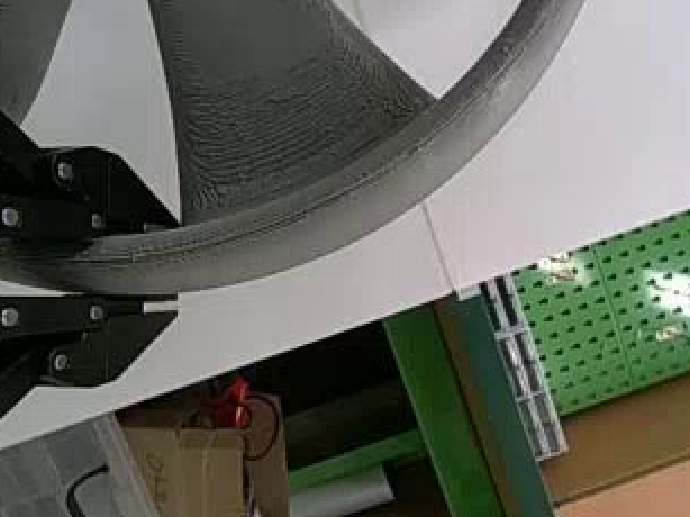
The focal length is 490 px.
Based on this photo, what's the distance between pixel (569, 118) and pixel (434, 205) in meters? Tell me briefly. Just about 0.133 metres.
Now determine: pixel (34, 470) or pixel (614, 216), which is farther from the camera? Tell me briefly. That would be pixel (34, 470).
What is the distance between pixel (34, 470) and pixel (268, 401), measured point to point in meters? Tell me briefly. 0.362 metres
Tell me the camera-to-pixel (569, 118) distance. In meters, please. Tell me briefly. Close to 0.393 metres.
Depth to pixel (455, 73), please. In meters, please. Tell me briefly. Estimated at 0.392 metres.
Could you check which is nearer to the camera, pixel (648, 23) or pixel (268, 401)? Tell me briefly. The nearer one is pixel (648, 23).
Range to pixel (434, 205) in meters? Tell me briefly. Roughly 0.402 metres.
